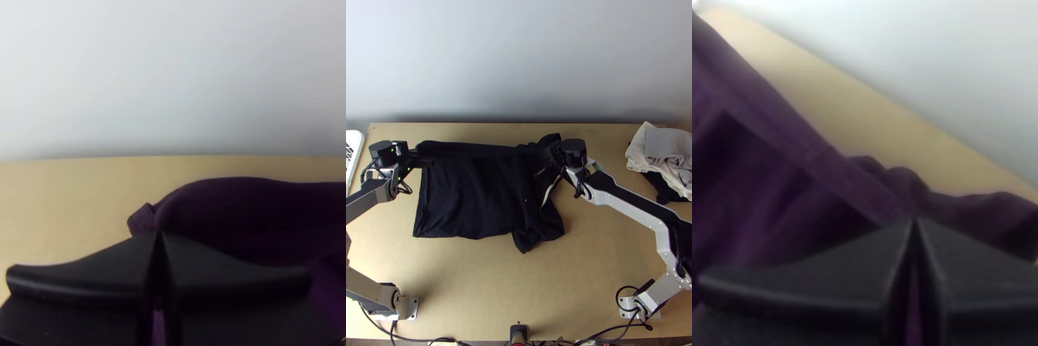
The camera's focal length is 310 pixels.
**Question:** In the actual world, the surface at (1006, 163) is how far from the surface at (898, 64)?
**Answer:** Roughly 24.1 cm

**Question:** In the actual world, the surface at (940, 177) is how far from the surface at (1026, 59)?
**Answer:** Roughly 20.0 cm

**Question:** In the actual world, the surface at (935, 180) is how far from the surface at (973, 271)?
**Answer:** Roughly 27.3 cm

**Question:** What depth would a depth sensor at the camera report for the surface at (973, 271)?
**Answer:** Roughly 5.1 cm

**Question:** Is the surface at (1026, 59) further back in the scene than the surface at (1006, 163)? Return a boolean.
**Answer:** False

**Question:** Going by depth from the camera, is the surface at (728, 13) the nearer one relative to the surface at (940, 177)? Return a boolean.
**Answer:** False

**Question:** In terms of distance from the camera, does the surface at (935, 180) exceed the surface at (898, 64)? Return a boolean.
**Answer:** False

